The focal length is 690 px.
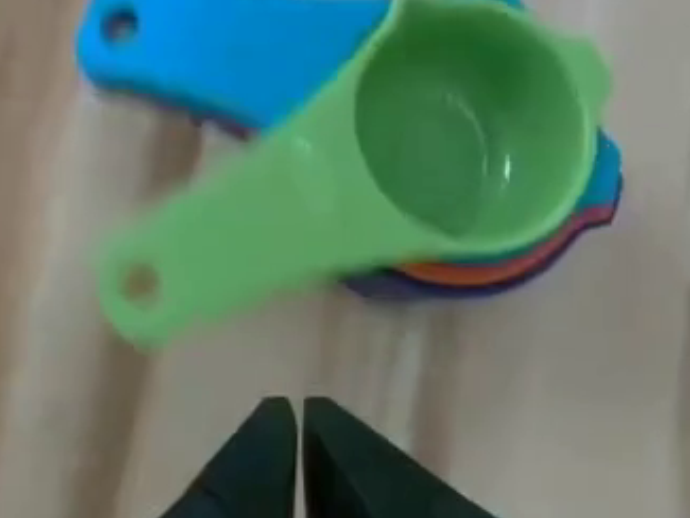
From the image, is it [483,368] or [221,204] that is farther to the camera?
[483,368]

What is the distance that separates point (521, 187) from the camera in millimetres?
181

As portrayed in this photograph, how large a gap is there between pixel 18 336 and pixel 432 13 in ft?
0.492

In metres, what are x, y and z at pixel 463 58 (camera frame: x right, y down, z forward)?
(0.028, -0.050, 0.182)

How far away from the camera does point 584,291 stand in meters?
0.258

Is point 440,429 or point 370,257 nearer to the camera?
point 370,257

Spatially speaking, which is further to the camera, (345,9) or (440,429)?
(440,429)

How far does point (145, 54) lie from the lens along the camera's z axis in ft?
0.563

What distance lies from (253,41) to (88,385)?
11.5 cm

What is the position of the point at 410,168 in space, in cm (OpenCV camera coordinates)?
(1.5, -2.2, 17.8)

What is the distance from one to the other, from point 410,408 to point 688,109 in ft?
0.517

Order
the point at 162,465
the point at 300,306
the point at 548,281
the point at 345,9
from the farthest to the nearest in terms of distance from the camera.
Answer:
1. the point at 548,281
2. the point at 300,306
3. the point at 162,465
4. the point at 345,9

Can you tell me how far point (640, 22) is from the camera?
285mm

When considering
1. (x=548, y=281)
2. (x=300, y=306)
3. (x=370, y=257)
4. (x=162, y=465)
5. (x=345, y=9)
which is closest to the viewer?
(x=370, y=257)

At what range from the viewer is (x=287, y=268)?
15.8cm

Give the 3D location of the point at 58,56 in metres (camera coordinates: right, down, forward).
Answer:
(-0.095, -0.068, 0.222)

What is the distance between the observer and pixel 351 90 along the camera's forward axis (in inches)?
6.45

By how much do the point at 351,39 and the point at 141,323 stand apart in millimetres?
87

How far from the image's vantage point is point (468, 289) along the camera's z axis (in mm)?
191

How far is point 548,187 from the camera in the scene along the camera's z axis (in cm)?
17.6

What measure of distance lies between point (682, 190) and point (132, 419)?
0.215 meters

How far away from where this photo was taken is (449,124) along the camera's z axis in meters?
0.186

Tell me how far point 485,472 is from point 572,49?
0.442ft
